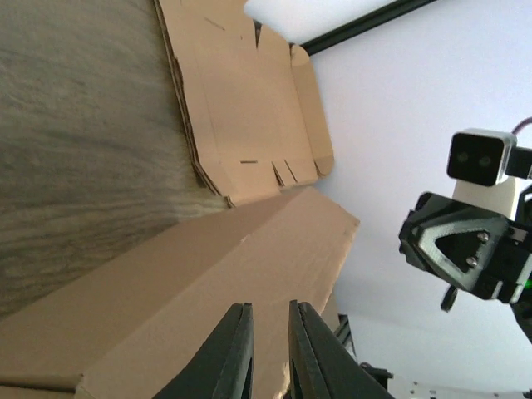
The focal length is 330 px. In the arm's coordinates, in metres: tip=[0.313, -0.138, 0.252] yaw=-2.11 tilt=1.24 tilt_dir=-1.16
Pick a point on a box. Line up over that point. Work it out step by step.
Box: at (126, 347)
Where the gripper would land: (124, 330)
Error right in the image ≈ 0.001 m
Error up in the image ≈ -0.006 m
Image right, in the arm's axes = (cos(yaw), sin(yaw)) = (cos(-2.11), sin(-2.11)) = (-0.513, -0.858)
Image up, in the arm's axes = (-sin(yaw), cos(yaw)) = (0.858, -0.513)
Move = error right × image right + error up × image up = 0.001 × (-0.513, -0.858) + (-0.006) × (0.858, -0.513) = (-0.006, 0.002) m
Target = tip + move = (0.313, -0.138) + (-0.006, 0.002) = (0.307, -0.136) m
Length of the move = √((-0.006)² + 0.002²) = 0.006 m
Lined up to begin with (within 0.02 m)? 0.006 < 0.02, so yes
